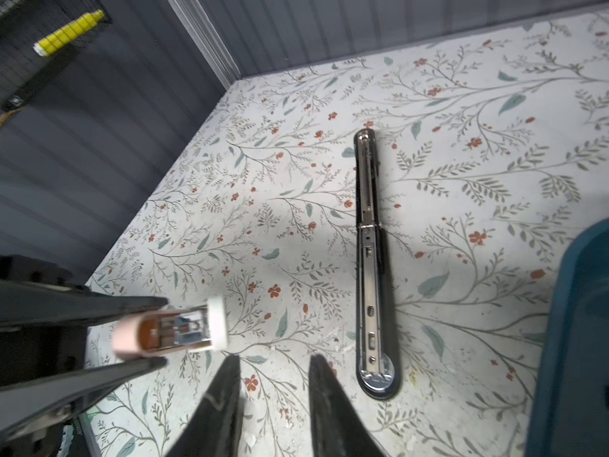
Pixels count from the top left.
As far as I can tell, the long black stapler located at x=369, y=257 is 265mm from the camera.
Along the camera's viewing axis, the small pink-and-white stapler located at x=172, y=333 is 125mm out.
Of pixel x=56, y=258 and pixel x=550, y=88, the one nearer the lens is pixel x=550, y=88.
